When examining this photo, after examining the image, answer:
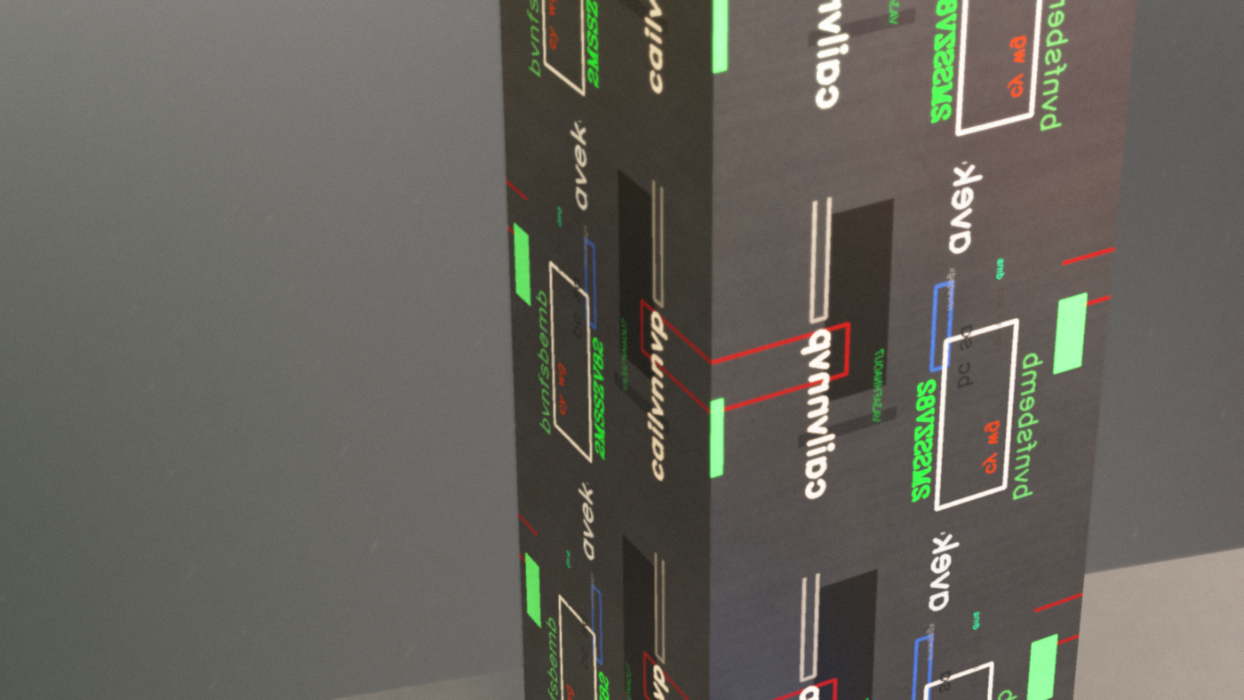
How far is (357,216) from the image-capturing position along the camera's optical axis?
8.913 ft

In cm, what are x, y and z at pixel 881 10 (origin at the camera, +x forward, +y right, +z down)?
(38.1, 3.7, -4.8)

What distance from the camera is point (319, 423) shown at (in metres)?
2.37

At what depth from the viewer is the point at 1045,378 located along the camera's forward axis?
0.43 meters

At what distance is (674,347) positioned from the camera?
405 millimetres

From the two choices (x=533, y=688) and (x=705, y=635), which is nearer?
(x=705, y=635)

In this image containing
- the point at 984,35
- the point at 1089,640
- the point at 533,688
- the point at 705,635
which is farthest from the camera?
the point at 1089,640

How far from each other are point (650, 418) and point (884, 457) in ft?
0.12

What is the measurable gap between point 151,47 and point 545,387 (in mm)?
2713

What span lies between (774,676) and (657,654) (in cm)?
2.1

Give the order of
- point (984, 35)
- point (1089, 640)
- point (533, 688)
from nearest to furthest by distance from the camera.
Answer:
point (984, 35) < point (533, 688) < point (1089, 640)

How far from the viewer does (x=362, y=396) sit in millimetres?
2409

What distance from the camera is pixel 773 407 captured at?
15.94 inches

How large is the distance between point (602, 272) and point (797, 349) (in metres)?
0.04

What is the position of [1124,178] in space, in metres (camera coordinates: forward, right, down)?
(2.771, 0.518, -0.176)

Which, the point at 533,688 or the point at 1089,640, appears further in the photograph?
the point at 1089,640

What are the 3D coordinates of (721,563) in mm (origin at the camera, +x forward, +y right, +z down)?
(414, 15, 33)

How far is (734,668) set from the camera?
16.76 inches

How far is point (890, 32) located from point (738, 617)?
97 millimetres

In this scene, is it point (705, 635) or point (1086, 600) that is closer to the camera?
point (705, 635)

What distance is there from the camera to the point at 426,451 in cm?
232.7

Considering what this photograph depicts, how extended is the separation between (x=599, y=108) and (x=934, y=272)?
57mm

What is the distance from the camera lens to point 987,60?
0.40 metres
